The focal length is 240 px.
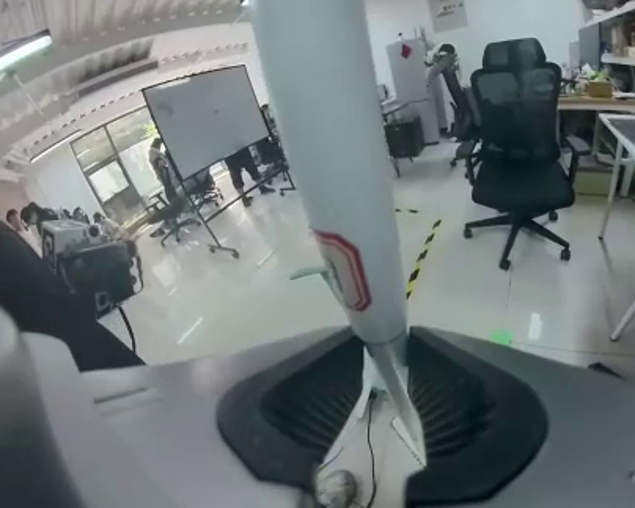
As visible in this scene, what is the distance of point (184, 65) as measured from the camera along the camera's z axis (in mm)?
3753

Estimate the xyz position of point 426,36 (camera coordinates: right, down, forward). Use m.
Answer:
(1.340, -3.021, 2.208)

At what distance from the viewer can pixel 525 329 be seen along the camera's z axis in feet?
2.565

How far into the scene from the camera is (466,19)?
1.720 meters

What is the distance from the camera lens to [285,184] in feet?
12.078

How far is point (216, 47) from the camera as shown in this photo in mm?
4024

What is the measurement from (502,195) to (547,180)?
0.924 feet

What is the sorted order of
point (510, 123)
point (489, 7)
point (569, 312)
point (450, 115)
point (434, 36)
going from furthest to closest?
1. point (450, 115)
2. point (434, 36)
3. point (489, 7)
4. point (510, 123)
5. point (569, 312)

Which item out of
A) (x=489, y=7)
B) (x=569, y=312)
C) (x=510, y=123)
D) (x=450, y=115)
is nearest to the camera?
(x=569, y=312)

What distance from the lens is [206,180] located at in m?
4.173

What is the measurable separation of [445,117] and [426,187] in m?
1.830

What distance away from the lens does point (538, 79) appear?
0.667 metres

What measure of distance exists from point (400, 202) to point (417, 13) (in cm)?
289.6

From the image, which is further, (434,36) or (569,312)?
(434,36)

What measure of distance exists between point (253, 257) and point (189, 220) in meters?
2.142

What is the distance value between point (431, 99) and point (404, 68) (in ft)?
1.916

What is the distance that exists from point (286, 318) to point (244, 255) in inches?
42.47

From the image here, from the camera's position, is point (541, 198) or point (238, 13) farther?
point (238, 13)

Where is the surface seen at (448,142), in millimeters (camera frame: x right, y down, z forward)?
(1845, -1606, 2797)

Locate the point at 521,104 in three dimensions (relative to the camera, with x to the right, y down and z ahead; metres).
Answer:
(1.072, -0.803, 0.805)

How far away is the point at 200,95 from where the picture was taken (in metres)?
2.048

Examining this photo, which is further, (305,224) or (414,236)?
(305,224)

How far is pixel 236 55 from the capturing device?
441.9cm
